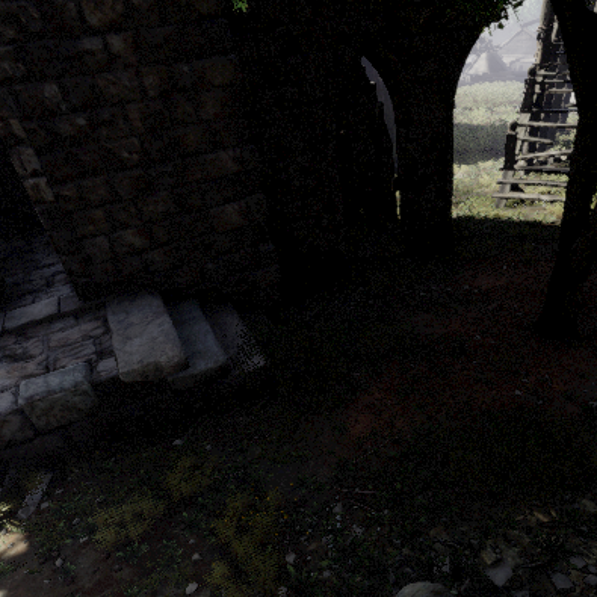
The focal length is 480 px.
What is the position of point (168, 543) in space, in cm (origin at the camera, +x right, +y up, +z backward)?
(-128, -248, -472)

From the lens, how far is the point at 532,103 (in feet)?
51.4

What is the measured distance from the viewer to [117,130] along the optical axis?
295 inches

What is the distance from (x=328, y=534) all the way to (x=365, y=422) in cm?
182

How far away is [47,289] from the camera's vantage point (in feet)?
30.1

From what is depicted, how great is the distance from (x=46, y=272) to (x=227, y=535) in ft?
23.6

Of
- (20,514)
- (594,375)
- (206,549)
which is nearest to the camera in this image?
(206,549)

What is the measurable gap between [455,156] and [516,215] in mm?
9387

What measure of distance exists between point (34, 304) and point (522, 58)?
5944 centimetres

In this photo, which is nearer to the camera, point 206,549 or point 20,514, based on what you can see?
point 206,549

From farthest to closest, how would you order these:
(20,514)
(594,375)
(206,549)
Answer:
(594,375), (20,514), (206,549)

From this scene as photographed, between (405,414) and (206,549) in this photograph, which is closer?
(206,549)

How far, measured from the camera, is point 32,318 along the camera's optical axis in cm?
796

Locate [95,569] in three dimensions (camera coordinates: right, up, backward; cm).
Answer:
(-195, -266, -464)

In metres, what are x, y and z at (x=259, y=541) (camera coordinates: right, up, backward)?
(-0.36, -2.38, -4.49)

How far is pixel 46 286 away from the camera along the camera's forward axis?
367 inches

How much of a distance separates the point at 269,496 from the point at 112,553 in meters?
1.66

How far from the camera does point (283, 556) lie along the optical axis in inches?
172

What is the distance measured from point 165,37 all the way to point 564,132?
21.3 meters

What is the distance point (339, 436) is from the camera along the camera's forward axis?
19.2 ft

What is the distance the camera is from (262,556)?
14.0ft

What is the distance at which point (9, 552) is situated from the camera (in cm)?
511
